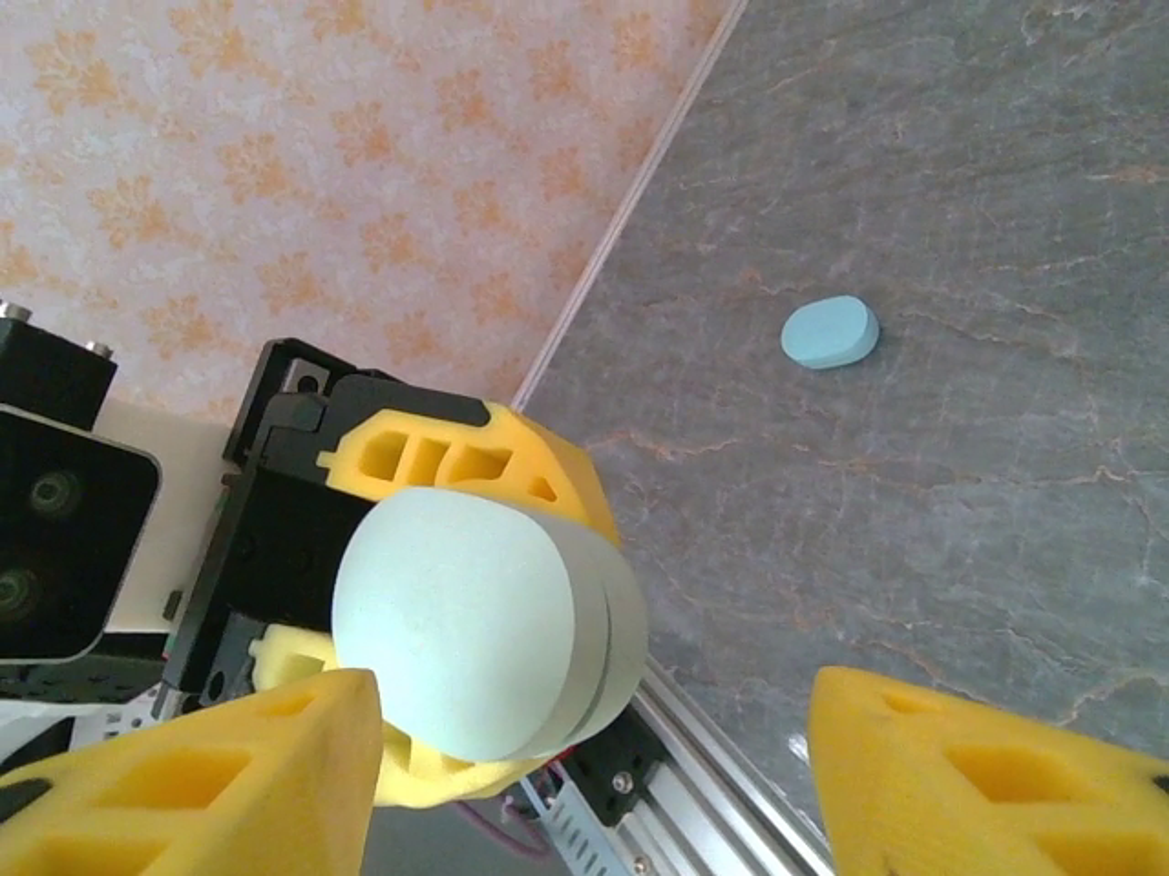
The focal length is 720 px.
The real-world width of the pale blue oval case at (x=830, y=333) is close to 4.3 cm.
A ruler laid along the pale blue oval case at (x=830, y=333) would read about 6.1 cm.
